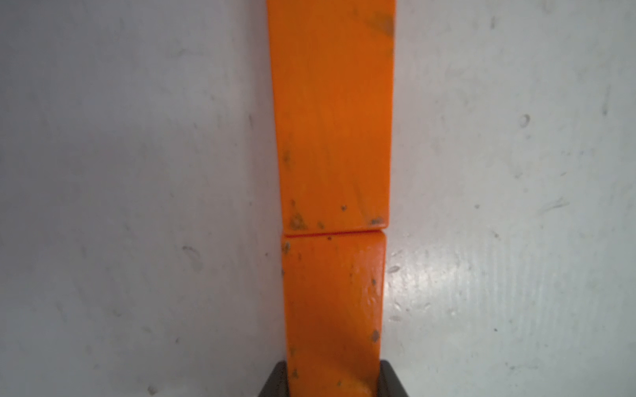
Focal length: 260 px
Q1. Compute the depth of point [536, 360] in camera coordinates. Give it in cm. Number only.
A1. 10.4

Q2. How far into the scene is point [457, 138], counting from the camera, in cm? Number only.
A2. 8.3

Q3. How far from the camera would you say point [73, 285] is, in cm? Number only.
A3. 7.7

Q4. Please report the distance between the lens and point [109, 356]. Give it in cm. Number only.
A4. 8.2

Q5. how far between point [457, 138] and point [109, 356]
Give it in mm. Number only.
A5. 129

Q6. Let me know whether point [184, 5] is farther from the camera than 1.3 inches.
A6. yes

